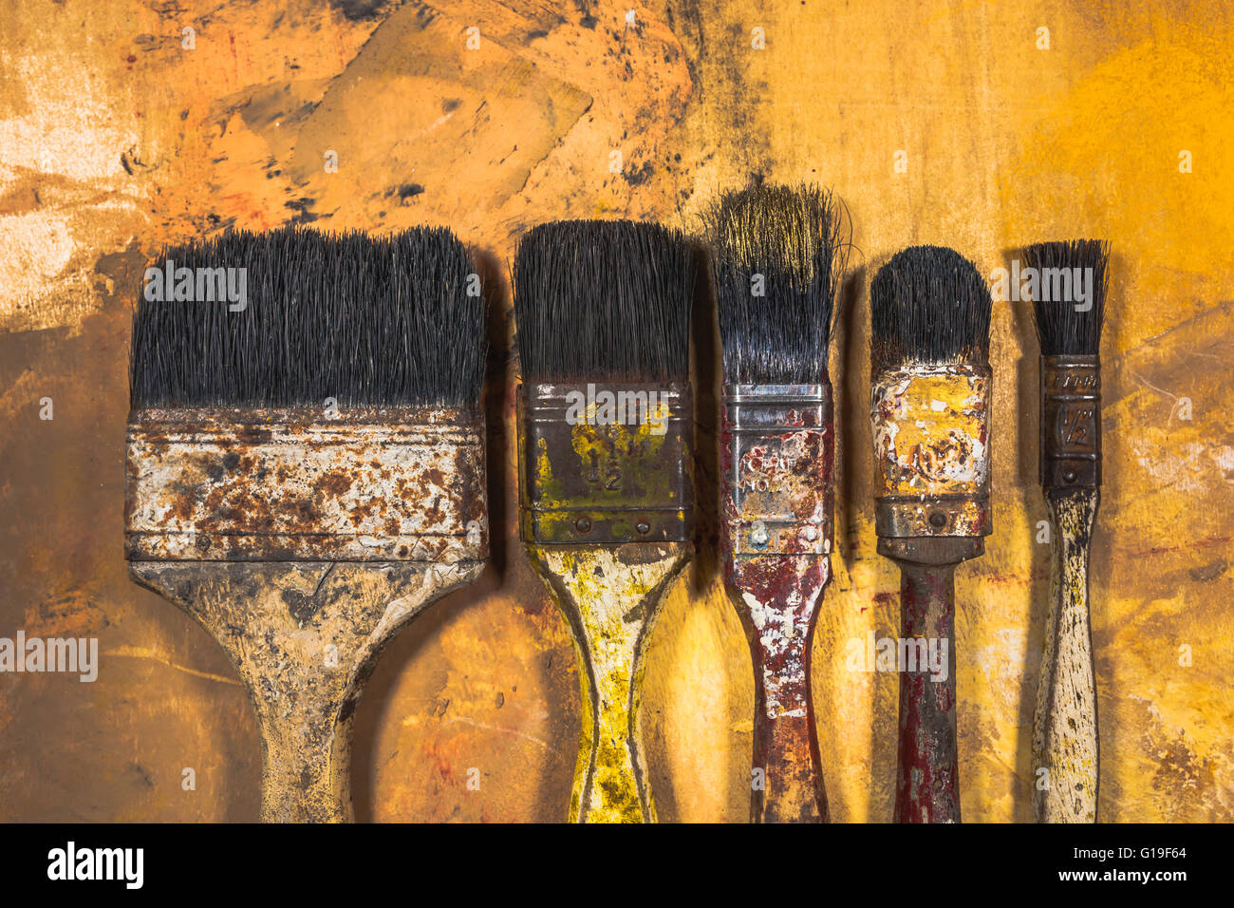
### In three-dimensional space, how far apart are the paint-splattered handle located at (x=303, y=655) and the red painted handle located at (x=782, y=685), in cm? Reply in plain English.
Somewhere around 13.4 centimetres.

### how far away is the spot at pixel (x=356, y=373) from the rusty metal ferrule located at (x=305, y=484)
[cm] Reply in plain English.
Around 3.4 centimetres.

### Could you check if the rusty metal ferrule located at (x=305, y=484) is closer to the camera than 26 centimetres?
no

### Checking: how far is the red painted handle located at (x=782, y=685) from my camera right now, in cm? Reply in plain English.
Depth: 39.7 centimetres.

